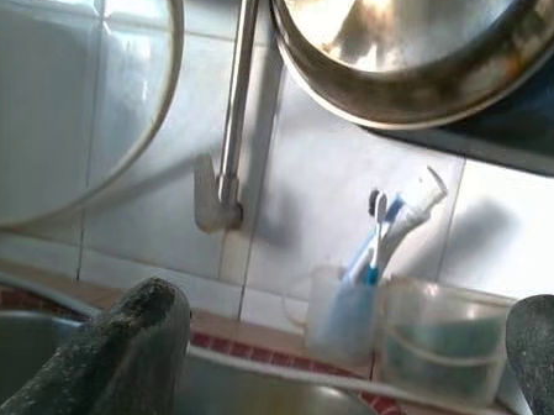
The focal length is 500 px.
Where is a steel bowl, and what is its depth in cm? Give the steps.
Location: (391, 59)
Endpoints: (285, 60), (543, 60)
Apparent span = 543 − 285 = 258 px
Actual span ≈ 21.3 cm
Distance from the camera = focal length × actual span / apparent span = 500 × 21.3 / 258 = 41.3 cm
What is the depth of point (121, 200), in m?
0.521
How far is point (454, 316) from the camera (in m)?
0.380
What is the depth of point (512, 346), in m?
0.099
